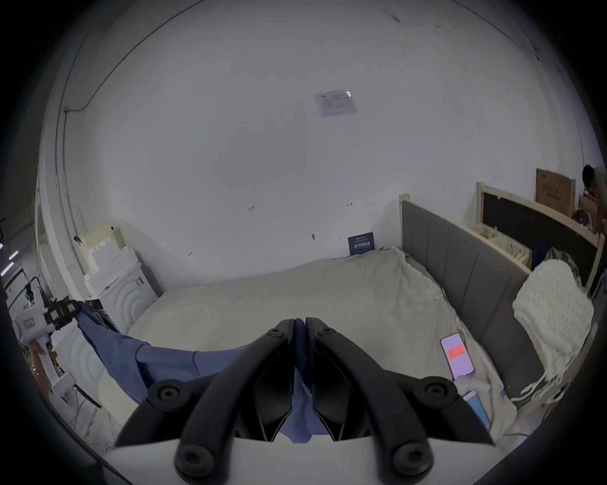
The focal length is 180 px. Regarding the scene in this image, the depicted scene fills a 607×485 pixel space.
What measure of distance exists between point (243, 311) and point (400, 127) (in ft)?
4.733

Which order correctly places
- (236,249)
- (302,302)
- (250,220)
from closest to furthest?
(302,302) < (250,220) < (236,249)

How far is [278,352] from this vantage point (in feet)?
0.233

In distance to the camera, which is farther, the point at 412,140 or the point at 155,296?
the point at 155,296

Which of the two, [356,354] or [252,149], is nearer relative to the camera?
[356,354]

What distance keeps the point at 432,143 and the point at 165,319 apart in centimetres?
216.1

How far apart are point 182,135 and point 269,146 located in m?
0.663

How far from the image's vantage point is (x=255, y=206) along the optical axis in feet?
3.660

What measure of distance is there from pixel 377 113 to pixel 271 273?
1.275 meters

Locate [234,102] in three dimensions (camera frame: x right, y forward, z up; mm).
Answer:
(-433, 843, 879)

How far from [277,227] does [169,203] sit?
2.877 feet

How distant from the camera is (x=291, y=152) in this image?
0.980m

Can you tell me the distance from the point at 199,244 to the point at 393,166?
1.478 meters

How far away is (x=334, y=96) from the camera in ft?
2.723

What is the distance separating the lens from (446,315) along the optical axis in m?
0.500

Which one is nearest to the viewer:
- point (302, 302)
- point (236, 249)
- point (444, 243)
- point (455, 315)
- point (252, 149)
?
point (455, 315)

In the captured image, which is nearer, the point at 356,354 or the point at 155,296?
the point at 356,354

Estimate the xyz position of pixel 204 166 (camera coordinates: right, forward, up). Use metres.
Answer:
(-0.663, 1.010, 0.507)

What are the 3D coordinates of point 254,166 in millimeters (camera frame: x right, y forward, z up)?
(-302, 1014, 472)

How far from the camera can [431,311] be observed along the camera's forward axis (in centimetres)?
56.1

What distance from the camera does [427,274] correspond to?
0.705 metres

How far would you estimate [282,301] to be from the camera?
91.3 cm

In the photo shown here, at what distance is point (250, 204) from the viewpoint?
1.109 metres
